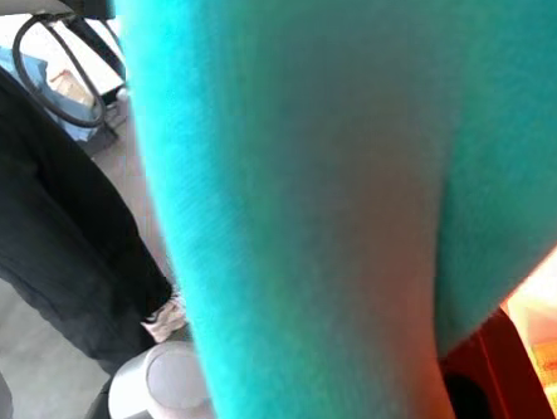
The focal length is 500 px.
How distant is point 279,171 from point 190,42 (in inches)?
0.53

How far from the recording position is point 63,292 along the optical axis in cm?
86.5

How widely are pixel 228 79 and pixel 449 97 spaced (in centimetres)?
2.1

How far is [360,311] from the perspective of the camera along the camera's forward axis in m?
0.048

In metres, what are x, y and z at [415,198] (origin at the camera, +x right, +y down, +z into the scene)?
(0.014, -0.001, 0.049)

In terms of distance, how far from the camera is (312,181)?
45 millimetres

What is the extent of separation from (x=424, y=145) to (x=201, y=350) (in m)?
0.030

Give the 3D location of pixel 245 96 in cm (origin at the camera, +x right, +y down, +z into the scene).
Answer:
(-0.3, -1.0, 4.3)

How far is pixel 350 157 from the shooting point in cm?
4.5

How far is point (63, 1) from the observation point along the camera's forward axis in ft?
0.998

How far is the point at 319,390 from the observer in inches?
1.95

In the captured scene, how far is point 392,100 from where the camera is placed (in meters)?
0.045

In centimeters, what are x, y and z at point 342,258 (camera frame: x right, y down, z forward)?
(0.6, 0.5, 4.7)

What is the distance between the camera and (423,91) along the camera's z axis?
4.6 centimetres

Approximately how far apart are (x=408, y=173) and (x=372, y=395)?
22 millimetres

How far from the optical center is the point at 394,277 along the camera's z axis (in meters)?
0.049
